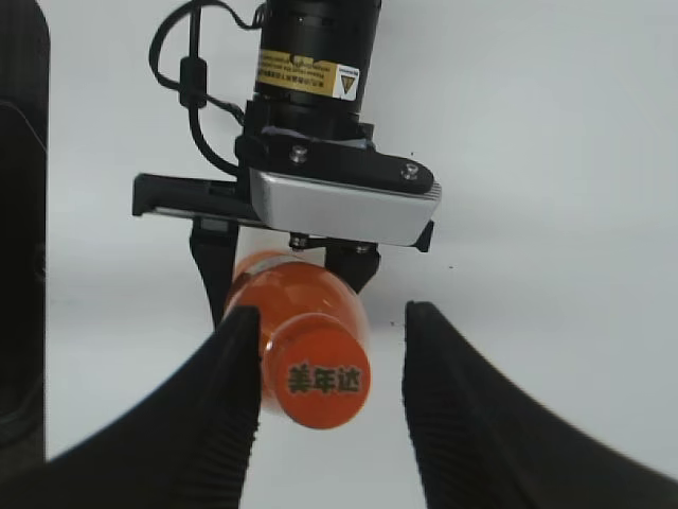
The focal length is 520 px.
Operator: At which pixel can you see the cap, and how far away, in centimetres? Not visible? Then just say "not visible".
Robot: 315,383, 16 centimetres
